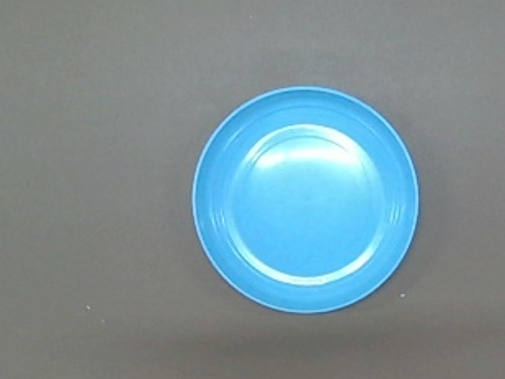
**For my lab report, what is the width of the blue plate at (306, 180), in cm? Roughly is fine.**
about 20 cm

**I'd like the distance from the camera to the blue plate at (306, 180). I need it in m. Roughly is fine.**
about 0.56 m

